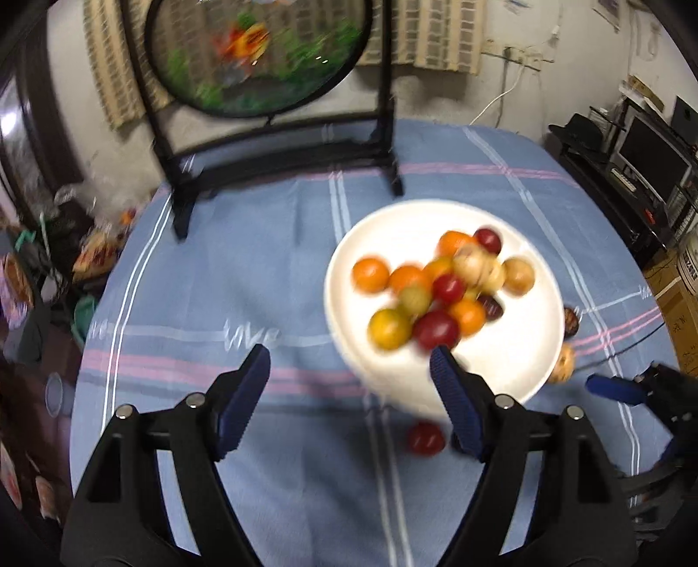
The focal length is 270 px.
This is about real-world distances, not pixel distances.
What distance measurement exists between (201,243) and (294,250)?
145mm

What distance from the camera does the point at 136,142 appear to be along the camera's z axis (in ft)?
2.613

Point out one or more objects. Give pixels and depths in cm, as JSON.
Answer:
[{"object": "white plate", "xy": [515, 362], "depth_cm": 21.8}, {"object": "black stand", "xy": [273, 161], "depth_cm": 37.5}, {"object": "red fruit", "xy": [425, 438], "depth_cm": 17.5}]

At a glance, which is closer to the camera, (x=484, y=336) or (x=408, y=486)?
(x=408, y=486)

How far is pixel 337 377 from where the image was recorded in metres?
0.230

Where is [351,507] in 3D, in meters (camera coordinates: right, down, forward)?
(0.002, 0.188, 0.159)

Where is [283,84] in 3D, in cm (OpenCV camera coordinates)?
(-8.6, -25.6, 28.3)

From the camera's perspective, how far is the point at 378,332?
21.7cm

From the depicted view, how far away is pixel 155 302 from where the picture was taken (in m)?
0.274

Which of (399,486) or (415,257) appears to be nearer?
(399,486)

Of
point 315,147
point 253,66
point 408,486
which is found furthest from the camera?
point 315,147

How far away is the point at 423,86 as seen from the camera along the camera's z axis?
2.696ft

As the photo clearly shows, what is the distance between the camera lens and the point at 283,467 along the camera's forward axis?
17.9cm

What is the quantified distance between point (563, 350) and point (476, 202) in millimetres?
247

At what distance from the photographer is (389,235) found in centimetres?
30.8

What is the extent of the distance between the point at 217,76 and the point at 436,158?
0.379m

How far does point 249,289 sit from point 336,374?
5.32 inches

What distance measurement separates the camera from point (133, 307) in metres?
0.264
